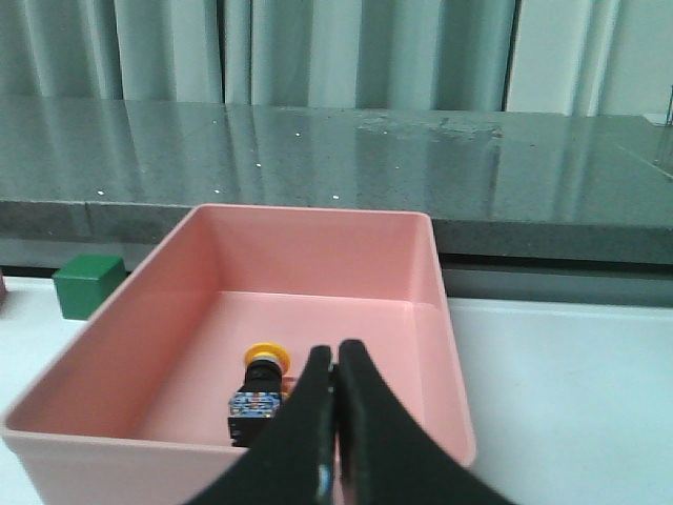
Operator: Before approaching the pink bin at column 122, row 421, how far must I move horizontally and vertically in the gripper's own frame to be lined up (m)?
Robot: 0.153 to the left, 0.179 down
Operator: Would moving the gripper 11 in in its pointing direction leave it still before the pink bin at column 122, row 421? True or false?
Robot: false
